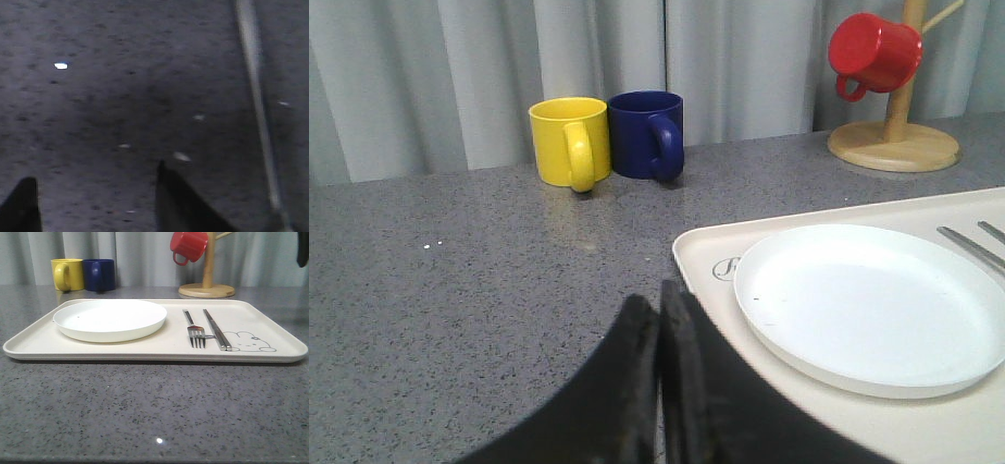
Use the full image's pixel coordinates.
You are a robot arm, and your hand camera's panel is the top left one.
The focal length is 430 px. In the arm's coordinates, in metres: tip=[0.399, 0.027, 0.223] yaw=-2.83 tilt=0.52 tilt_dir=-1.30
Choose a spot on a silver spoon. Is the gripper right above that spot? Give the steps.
Silver spoon: at (260, 112)
Where the gripper would land: (96, 183)
Gap right in the image ≈ 0.087 m
Gap up in the image ≈ 0.034 m
Image right, in the arm's axes = (cos(yaw), sin(yaw)) = (cos(-2.83), sin(-2.83)) = (-0.952, -0.307)
Image up, in the arm's axes = (-sin(yaw), cos(yaw)) = (0.307, -0.952)
Move = gap right × image right + gap up × image up = 0.087 × (-0.952, -0.307) + 0.034 × (0.307, -0.952) = (-0.072, -0.059) m
Target = tip + move = (0.399, 0.027) + (-0.072, -0.059) = (0.327, -0.032) m
Length of the move = √((-0.072)² + (-0.059)²) = 0.093 m
Lined up (within 0.02 m)? 0.093 ≥ 0.02, so no
